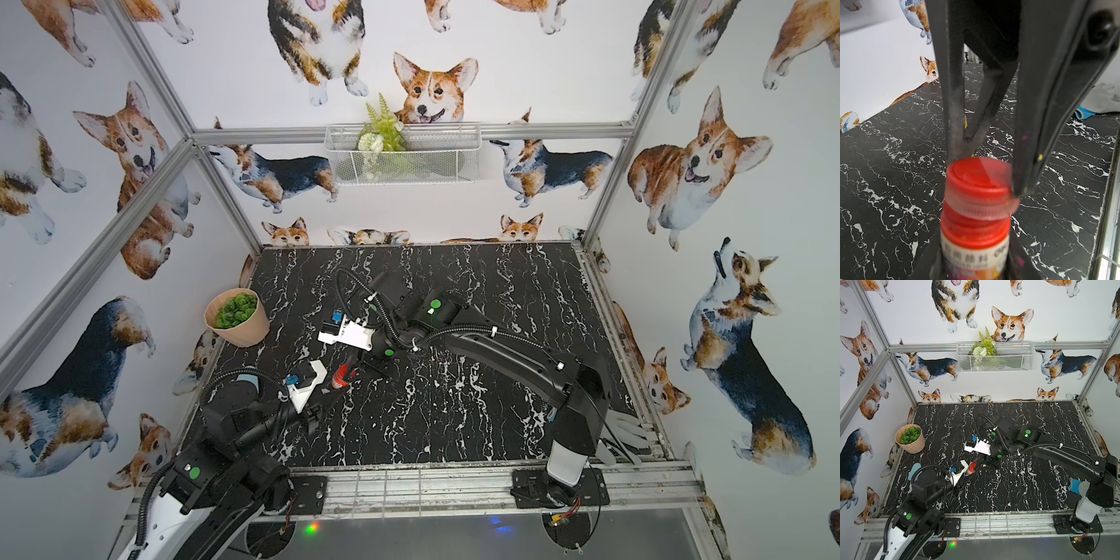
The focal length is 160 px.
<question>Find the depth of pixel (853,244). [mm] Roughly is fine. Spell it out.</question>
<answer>Two hundred ninety-two millimetres</answer>
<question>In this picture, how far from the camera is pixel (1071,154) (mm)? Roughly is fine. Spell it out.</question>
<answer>Four hundred two millimetres</answer>
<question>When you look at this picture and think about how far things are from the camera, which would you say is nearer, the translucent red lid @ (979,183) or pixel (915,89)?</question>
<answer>The translucent red lid @ (979,183)</answer>
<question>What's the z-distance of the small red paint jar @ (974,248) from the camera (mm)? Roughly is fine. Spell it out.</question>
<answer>Sixty-three millimetres</answer>
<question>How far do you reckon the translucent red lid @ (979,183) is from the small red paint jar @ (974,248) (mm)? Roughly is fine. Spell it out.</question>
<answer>Twenty-three millimetres</answer>
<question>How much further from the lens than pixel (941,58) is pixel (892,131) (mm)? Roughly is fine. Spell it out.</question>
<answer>Four hundred thirty-seven millimetres</answer>
